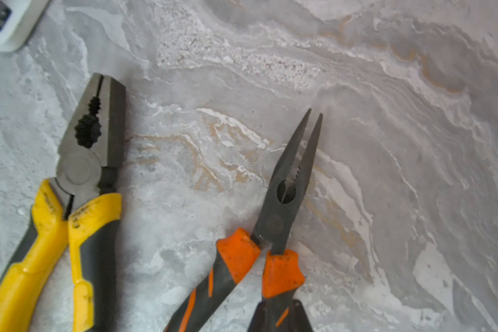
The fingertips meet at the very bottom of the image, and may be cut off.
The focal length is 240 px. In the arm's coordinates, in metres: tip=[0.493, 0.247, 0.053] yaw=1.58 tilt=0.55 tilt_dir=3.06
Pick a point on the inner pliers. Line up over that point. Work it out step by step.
Inner pliers: at (77, 206)
Where the gripper would land: (281, 297)
Offset right in the picture ≈ -0.097 m
Offset up in the picture ≈ 0.039 m
Picture right, in the arm's axes = (cos(yaw), sin(yaw)) = (cos(1.58), sin(1.58)) = (-0.009, 1.000)
Picture up, in the arm's axes = (-sin(yaw), cos(yaw)) = (-1.000, -0.009)
Move = offset right * picture right + offset up * picture up = -0.097 * (-0.009, 1.000) + 0.039 * (-1.000, -0.009) = (-0.038, -0.097) m
Target = tip + move = (0.493, 0.247) + (-0.038, -0.097) = (0.455, 0.150) m
Length of the move = sqrt((-0.038)^2 + (-0.097)^2) = 0.104 m
Lined up before moving (within 0.02 m)? 0.104 >= 0.02, so no
